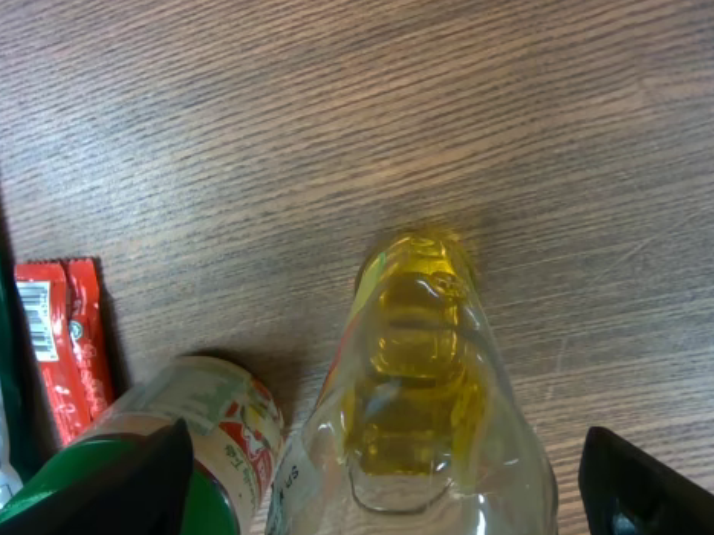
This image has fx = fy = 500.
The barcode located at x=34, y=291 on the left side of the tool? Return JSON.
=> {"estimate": true}
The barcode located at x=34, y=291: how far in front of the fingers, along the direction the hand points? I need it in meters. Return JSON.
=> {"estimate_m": 0.102}
